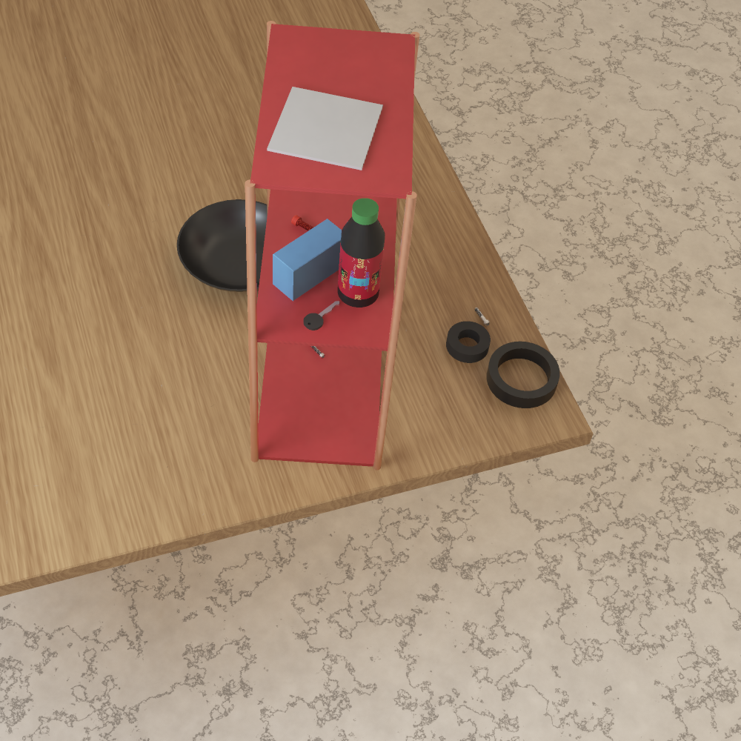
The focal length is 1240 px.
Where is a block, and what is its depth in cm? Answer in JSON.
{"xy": [307, 260], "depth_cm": 147.7}
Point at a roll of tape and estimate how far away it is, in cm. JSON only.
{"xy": [527, 354], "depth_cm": 180.3}
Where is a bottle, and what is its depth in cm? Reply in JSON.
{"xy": [361, 256], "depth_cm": 143.7}
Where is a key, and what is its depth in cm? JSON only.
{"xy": [318, 319], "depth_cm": 149.1}
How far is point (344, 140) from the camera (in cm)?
131.0
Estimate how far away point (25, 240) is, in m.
1.888
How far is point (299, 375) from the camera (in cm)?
176.1
